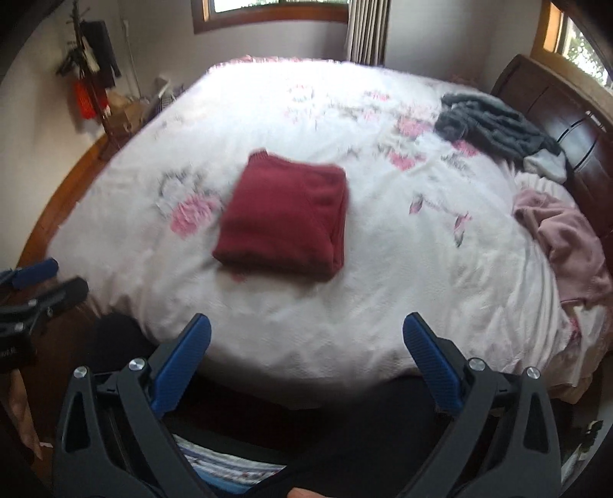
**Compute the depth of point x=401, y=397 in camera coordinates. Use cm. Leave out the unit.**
28.7

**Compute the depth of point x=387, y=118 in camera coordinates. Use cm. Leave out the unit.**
74.5

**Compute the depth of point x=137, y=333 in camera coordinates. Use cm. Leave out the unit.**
35.4

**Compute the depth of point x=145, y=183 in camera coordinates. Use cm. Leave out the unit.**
53.3

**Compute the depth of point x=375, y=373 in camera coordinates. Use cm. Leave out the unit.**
32.5

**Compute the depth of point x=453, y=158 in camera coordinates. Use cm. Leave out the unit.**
61.2

